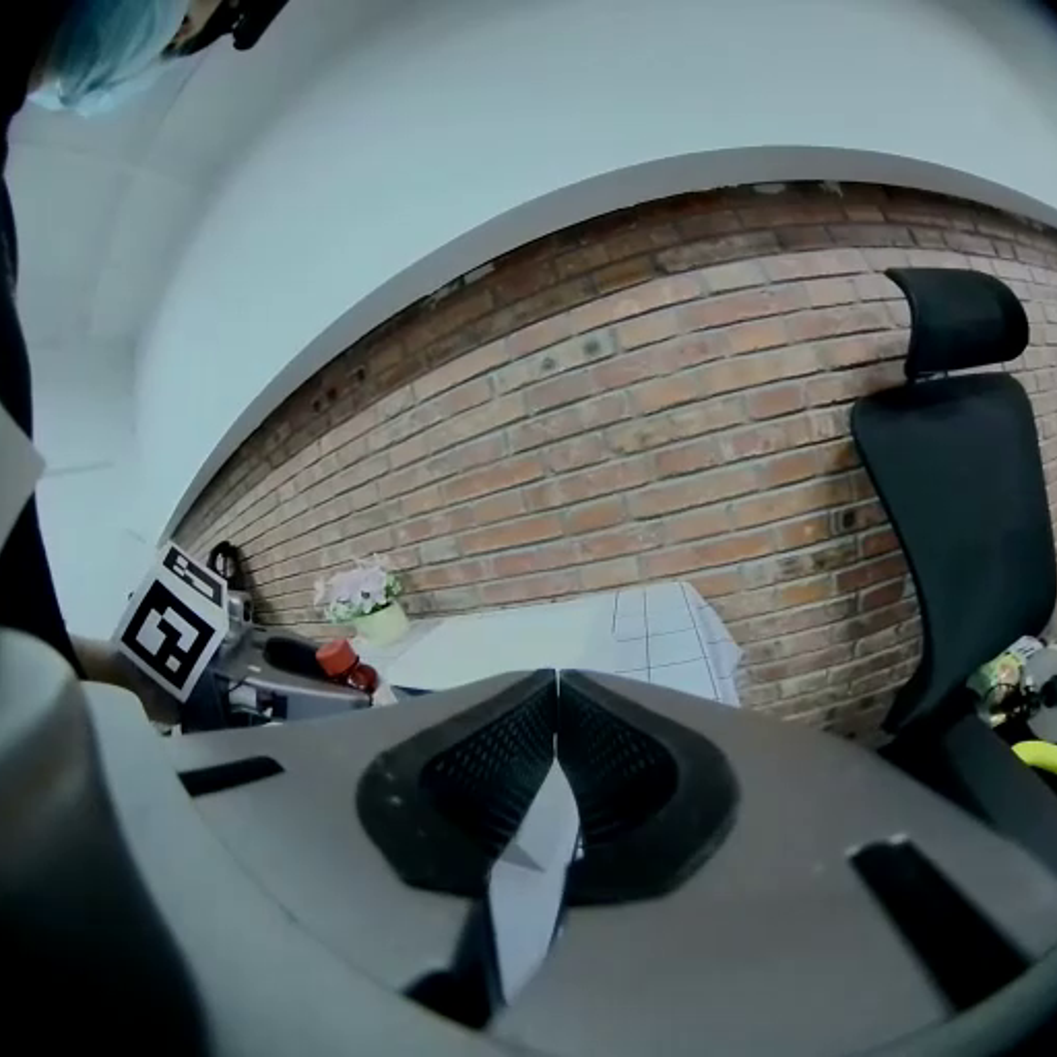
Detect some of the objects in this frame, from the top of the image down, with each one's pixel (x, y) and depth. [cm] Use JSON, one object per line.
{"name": "flower pot", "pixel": [387, 626], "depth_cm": 61.7}
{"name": "red bottle", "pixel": [337, 659], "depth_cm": 21.3}

